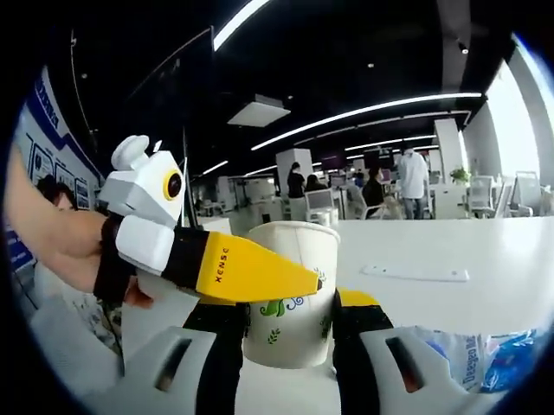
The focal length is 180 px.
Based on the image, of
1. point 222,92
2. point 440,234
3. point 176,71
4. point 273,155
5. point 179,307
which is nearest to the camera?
point 179,307

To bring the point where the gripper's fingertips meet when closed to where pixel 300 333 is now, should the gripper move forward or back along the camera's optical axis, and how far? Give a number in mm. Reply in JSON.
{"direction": "back", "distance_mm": 49}

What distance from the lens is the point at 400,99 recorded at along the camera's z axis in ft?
9.016

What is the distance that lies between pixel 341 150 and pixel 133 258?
3.622 meters

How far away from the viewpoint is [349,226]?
3.094 feet

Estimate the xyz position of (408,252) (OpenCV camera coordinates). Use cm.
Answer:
(38.2, 13.5, 47.0)

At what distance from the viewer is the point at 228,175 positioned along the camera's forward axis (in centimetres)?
534.6

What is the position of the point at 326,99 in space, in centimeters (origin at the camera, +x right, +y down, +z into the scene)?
(82.2, -223.8, 316.2)

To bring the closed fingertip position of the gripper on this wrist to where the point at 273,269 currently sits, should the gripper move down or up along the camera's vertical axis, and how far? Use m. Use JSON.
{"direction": "up", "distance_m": 0.031}

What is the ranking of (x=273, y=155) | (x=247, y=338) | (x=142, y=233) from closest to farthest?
1. (x=142, y=233)
2. (x=247, y=338)
3. (x=273, y=155)

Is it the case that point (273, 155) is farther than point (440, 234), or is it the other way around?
point (273, 155)

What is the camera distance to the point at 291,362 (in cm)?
7.1

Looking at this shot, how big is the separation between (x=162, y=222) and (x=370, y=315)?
0.166 m

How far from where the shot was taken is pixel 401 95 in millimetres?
2676

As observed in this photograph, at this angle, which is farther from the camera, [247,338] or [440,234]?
[440,234]

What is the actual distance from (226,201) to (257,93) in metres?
3.399

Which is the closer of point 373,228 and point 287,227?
point 287,227

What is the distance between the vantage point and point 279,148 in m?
5.891

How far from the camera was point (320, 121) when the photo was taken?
12.964 feet

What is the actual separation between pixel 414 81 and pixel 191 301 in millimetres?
4049

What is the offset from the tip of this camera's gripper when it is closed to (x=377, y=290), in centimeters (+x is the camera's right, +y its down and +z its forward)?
(19.0, 12.2, 21.1)

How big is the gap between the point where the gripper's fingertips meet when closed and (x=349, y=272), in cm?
37.4

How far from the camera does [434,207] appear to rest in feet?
7.035

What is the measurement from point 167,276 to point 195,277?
16 millimetres

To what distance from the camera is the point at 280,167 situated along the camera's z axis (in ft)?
19.166

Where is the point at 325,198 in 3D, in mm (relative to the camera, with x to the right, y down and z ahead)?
(618, -179, 2800)

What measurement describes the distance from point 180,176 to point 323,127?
5269 millimetres
